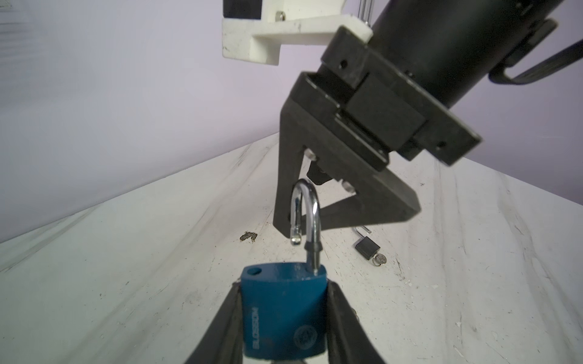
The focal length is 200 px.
- Given the spot at pixel (488, 324) and the large blue padlock at pixel (283, 315), return the one farther from the camera.
- the spot at pixel (488, 324)
- nearer the camera? the spot at pixel (88, 181) or the spot at pixel (228, 241)
- the spot at pixel (228, 241)
- Am I right that the spot at pixel (410, 44) is closer to the camera than the spot at pixel (42, 338), or not?
- yes
